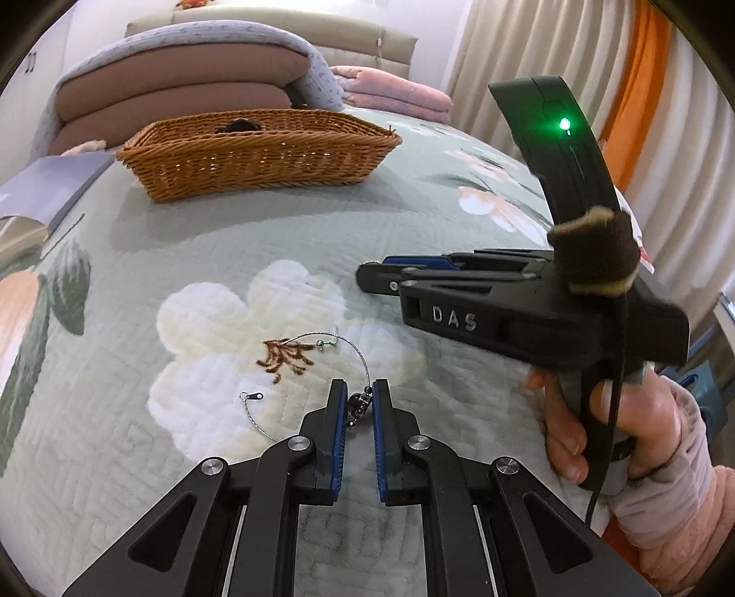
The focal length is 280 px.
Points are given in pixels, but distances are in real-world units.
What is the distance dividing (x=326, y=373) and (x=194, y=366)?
0.065 m

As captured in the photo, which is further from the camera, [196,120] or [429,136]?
[429,136]

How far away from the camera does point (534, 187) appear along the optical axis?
2.097 feet

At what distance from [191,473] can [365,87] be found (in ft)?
4.719

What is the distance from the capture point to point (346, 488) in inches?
3.85

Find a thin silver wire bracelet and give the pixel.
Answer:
(358, 353)

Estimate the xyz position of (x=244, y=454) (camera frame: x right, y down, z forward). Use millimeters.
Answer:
(-47, 56, 97)

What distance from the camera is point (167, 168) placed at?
0.562 ft

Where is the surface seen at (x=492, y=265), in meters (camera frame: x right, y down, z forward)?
(0.075, -0.028, 0.151)

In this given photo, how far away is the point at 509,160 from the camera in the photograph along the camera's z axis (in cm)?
90.8

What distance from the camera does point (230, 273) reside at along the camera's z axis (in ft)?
0.531

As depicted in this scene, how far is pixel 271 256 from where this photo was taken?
0.593ft

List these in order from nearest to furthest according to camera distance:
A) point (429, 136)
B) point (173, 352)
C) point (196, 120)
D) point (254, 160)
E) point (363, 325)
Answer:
1. point (173, 352)
2. point (363, 325)
3. point (254, 160)
4. point (196, 120)
5. point (429, 136)

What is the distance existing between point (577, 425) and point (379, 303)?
0.135 metres

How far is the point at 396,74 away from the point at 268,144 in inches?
77.63

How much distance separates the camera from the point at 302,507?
0.089 meters

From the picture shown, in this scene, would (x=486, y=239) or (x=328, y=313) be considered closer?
(x=328, y=313)

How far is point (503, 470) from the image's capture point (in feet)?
0.200
